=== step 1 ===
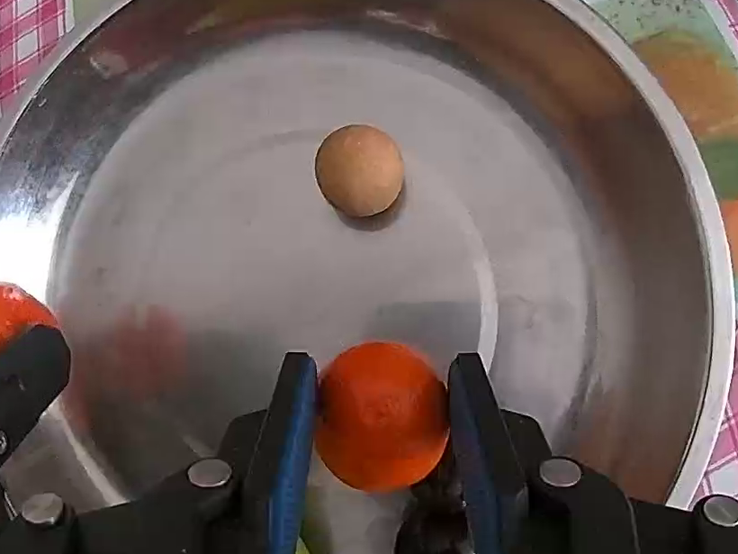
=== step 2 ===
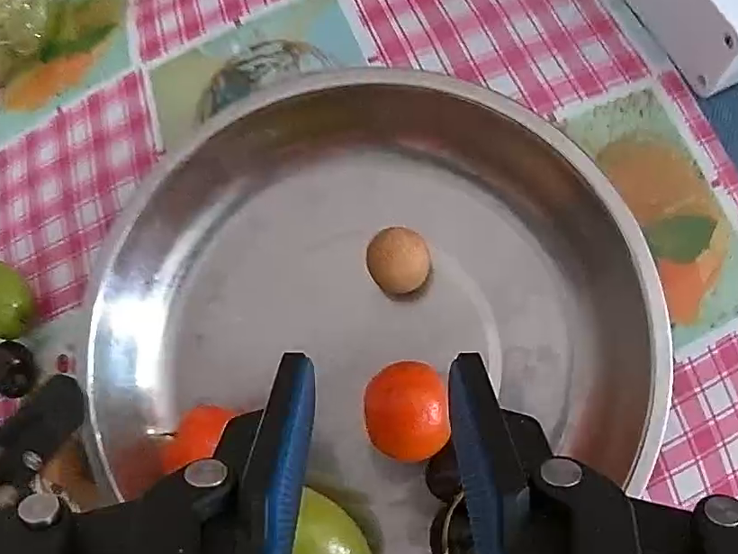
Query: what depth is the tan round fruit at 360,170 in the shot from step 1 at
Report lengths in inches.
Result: 5.9 inches
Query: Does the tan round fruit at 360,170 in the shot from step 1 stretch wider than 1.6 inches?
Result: no
